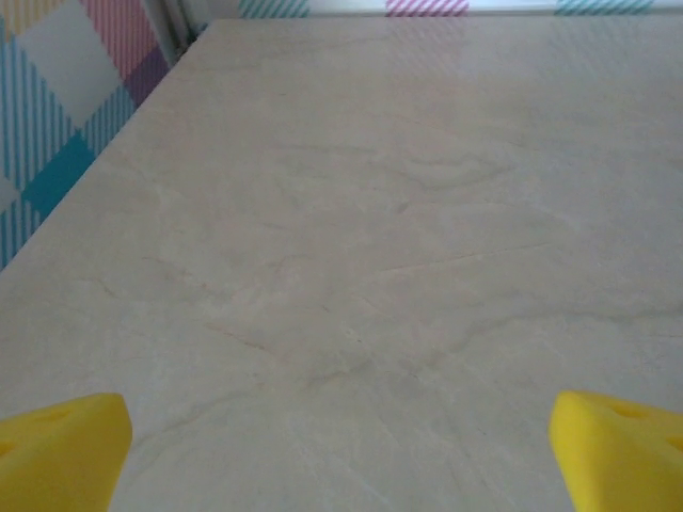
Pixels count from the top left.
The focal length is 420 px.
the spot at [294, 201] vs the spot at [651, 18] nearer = spot at [294, 201]
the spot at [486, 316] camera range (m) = 0.22
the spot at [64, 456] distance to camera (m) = 0.07
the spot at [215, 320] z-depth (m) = 0.24
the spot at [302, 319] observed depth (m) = 0.23
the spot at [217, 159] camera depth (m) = 0.33
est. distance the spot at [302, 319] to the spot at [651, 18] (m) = 0.44
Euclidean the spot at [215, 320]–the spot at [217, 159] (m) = 0.15
